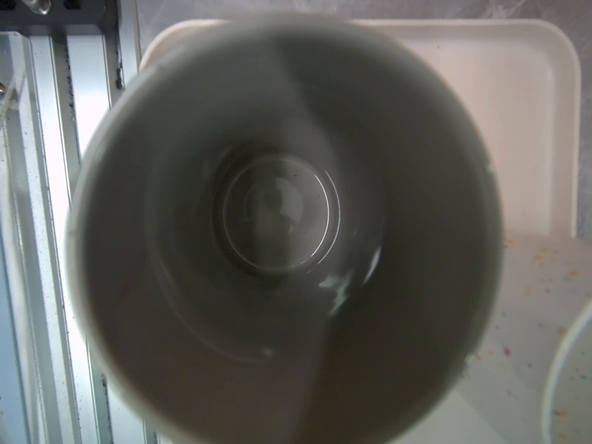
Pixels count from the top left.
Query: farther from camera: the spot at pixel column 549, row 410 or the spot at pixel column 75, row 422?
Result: spot at pixel column 75, row 422
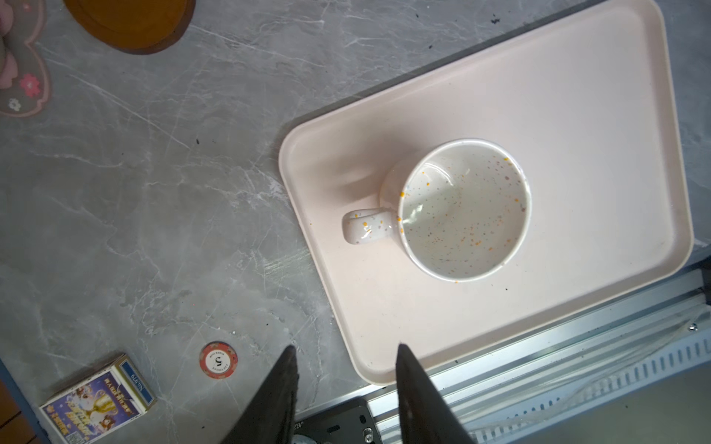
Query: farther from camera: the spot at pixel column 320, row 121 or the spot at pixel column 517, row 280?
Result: spot at pixel column 517, row 280
